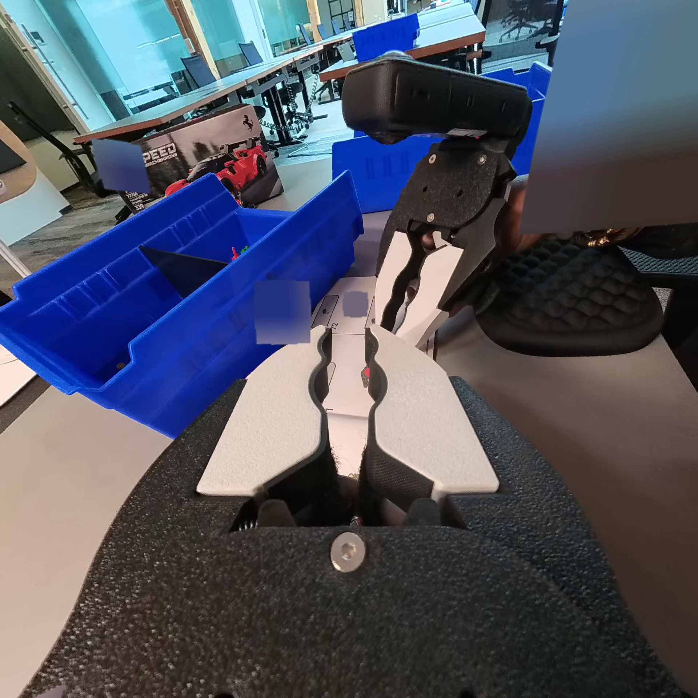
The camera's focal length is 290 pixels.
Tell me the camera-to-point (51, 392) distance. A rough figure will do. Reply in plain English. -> It's 0.31 meters away.
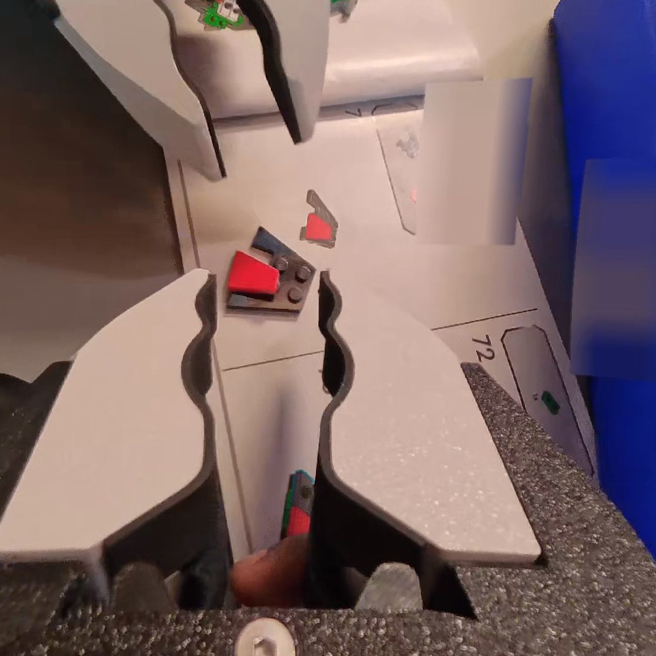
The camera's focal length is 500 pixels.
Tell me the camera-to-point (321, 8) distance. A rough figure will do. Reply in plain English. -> It's 0.13 meters away.
